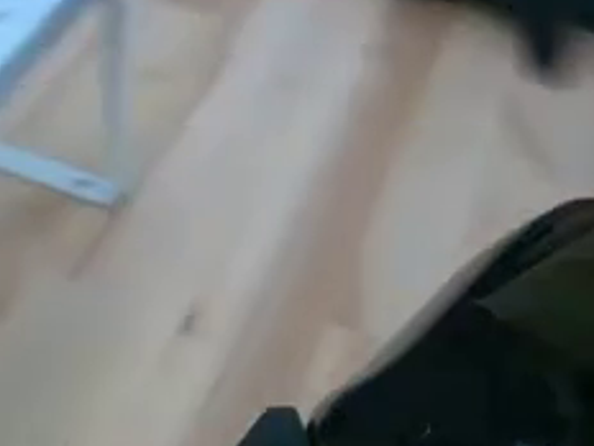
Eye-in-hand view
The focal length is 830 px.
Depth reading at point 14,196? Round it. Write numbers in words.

Thirty-nine centimetres

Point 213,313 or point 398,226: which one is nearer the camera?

Point 213,313

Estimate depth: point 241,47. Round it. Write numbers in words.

Fifty centimetres

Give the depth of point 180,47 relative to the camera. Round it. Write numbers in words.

Forty-nine centimetres

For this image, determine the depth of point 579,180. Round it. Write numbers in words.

Forty-six centimetres

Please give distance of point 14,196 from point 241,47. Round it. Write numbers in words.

Seventeen centimetres

